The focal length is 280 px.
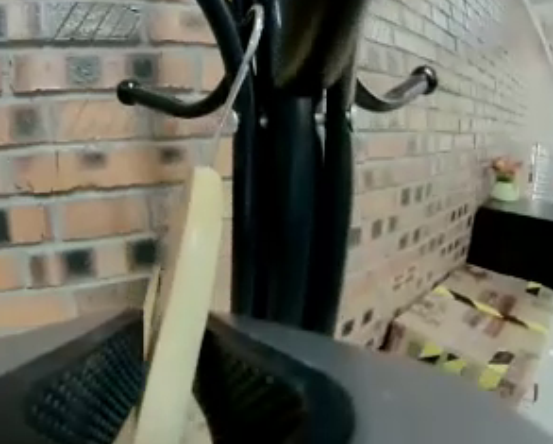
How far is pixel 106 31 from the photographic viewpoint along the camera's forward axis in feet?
0.798

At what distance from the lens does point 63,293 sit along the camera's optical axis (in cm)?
29.7

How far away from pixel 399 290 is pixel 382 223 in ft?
0.890

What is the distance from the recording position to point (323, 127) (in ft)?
0.443

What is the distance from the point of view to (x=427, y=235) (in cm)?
89.0

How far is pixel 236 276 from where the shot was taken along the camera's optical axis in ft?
0.478

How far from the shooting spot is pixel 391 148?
64.9 cm

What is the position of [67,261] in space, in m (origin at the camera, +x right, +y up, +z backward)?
(-0.250, -0.059, -0.290)

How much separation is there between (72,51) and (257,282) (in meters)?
0.313

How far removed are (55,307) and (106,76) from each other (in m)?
0.307

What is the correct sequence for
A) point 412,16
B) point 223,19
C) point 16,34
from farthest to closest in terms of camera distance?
point 412,16
point 16,34
point 223,19

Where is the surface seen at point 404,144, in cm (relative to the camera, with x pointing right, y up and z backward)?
(30.9, 17.1, -68.4)

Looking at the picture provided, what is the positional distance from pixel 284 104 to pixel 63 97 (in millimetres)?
273

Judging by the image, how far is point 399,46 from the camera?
1.987 ft

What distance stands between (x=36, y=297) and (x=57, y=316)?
1.59 inches

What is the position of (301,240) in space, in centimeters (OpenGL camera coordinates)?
(1.2, -0.9, -14.2)

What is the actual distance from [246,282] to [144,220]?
249 mm

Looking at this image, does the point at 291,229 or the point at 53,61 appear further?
the point at 53,61

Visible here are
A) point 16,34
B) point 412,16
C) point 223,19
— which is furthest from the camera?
point 412,16

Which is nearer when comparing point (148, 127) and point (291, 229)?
point (291, 229)

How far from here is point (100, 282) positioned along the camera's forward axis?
0.326m

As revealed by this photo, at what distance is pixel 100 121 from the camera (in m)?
0.271

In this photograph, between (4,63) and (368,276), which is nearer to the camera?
(4,63)
